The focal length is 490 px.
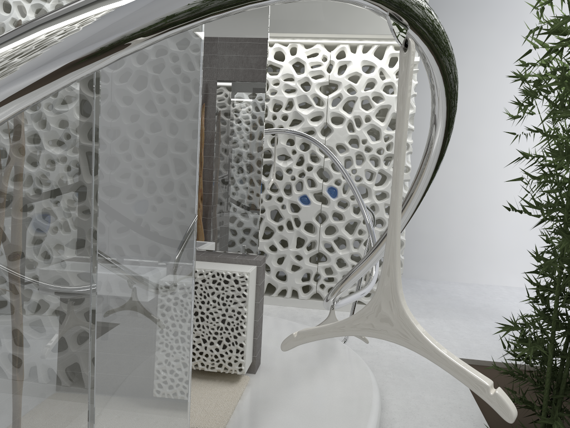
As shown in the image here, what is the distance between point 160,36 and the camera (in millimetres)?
471

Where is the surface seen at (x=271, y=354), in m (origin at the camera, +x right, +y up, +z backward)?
(-0.11, -1.14, -4.03)

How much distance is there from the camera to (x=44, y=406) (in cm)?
130

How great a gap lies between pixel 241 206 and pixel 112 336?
92.4 inches

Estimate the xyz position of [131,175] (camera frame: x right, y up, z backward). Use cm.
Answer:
(-44, 11, -140)

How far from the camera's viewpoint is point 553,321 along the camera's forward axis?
9.79 feet

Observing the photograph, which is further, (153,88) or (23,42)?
(153,88)

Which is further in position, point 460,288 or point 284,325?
point 460,288

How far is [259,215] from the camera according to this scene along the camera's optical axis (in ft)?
12.0

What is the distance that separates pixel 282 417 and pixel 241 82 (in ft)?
7.49

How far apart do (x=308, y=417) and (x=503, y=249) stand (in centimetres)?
580

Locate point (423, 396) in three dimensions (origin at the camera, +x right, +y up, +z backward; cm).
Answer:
(105, -138, -375)

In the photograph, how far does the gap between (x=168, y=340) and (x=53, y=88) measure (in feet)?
4.89

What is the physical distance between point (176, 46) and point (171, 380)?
1205 mm

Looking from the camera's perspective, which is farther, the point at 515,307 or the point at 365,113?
the point at 515,307

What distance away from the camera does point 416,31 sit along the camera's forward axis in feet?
2.60

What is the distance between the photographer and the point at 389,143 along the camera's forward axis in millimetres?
5685

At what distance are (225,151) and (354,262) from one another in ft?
9.02

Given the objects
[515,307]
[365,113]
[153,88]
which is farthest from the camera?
[515,307]

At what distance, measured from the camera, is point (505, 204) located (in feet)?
25.2

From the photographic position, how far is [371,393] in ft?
11.2

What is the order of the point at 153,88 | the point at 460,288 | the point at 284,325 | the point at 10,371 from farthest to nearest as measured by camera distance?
the point at 460,288, the point at 284,325, the point at 153,88, the point at 10,371

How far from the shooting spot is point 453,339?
5.09m
